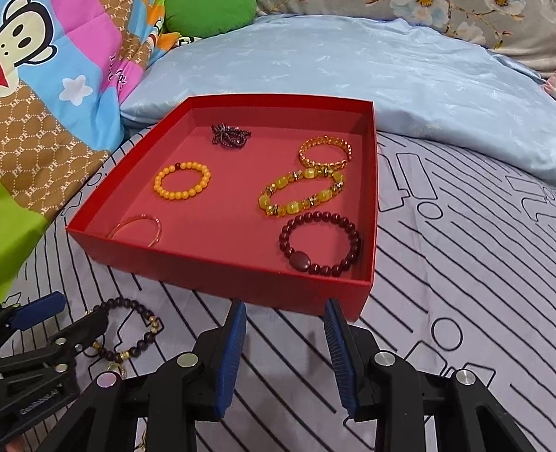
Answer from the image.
[INFO] nearer the camera, pixel (291,371) or pixel (277,229): pixel (291,371)
[INFO] distance camera to pixel (376,215): 162 mm
[INFO] measured distance pixel (509,243) to pixel (486,58): 874 mm
[INFO] pixel (509,243) distance from lens: 194 mm
[INFO] depth of pixel (289,421): 132 mm
